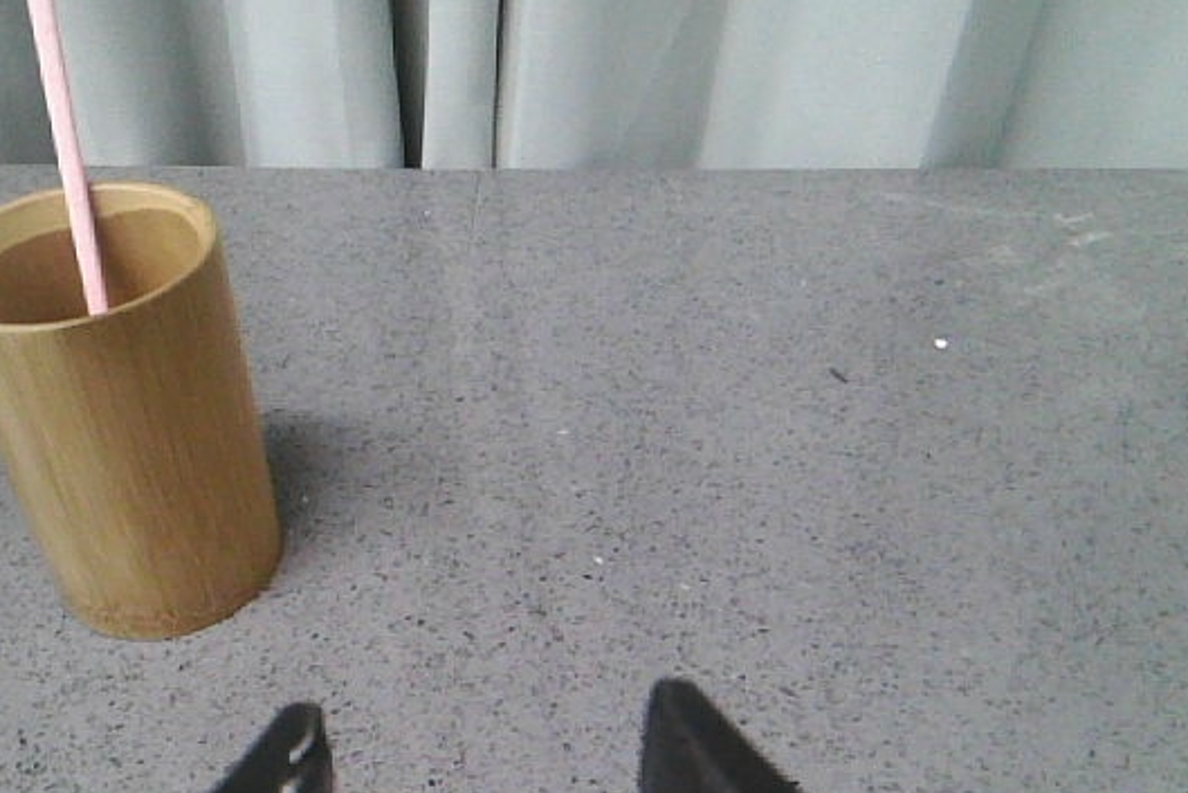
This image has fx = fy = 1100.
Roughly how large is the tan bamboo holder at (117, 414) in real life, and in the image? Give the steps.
Physical size ≈ 14.7 cm
Edge pixels: (42, 193), (228, 614)
Apparent size = sqrt((228 - 42)^2 + (614 - 193)^2) = 460 px
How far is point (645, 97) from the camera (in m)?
0.620
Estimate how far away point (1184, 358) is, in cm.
48.0
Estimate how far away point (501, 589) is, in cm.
38.9
